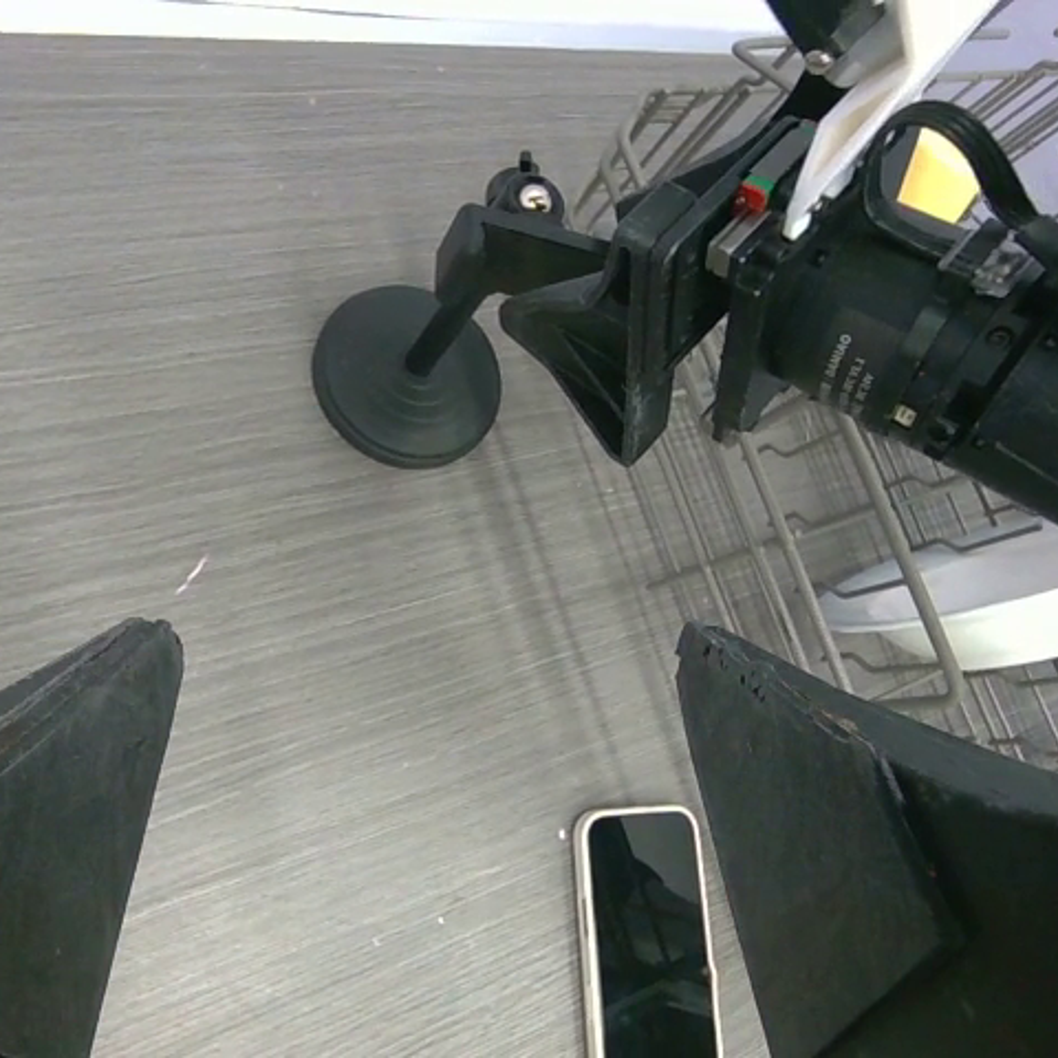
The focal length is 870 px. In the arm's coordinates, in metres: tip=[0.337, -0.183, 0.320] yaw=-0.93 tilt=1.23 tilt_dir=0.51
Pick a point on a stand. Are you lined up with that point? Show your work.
Stand: pixel (406, 400)
Where the gripper would land, going straight down: (223, 761)
Offset right in the picture ≈ 0.083 m
Offset up in the picture ≈ 0.195 m
Picture right, in the arm's axes = (cos(yaw), sin(yaw)) = (cos(-0.93), sin(-0.93)) = (0.598, -0.802)
Picture up, in the arm's axes = (-sin(yaw), cos(yaw)) = (0.802, 0.598)
Move = offset right * picture right + offset up * picture up = 0.083 * (0.598, -0.802) + 0.195 * (0.802, 0.598) = (0.206, 0.050) m
Goal = tip + move = (0.337, -0.183) + (0.206, 0.050) = (0.543, -0.133) m
Length of the move = sqrt(0.206^2 + 0.050^2) = 0.212 m
Lined up (within 0.02 m)? 0.212 >= 0.02, so no
